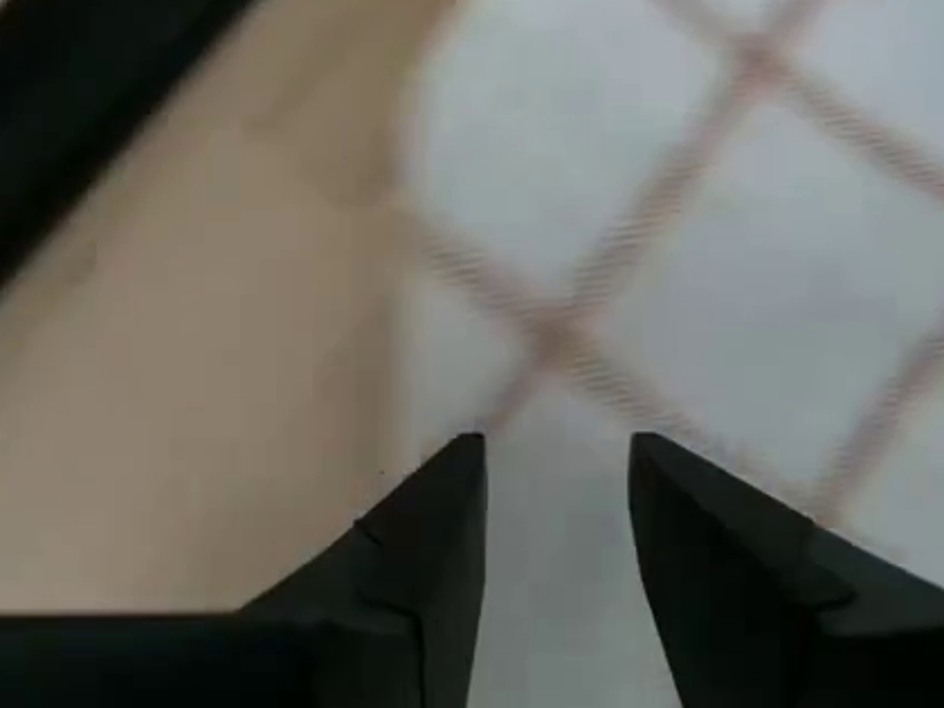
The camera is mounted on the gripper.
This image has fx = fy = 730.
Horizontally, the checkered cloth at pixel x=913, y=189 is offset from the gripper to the right.
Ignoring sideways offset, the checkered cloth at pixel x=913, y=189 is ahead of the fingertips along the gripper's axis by 4.2 centimeters.
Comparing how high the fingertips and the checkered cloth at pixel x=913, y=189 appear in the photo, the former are lower.
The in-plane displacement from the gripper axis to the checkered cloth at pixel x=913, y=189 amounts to 6.8 centimeters right and 3.7 centimeters up.
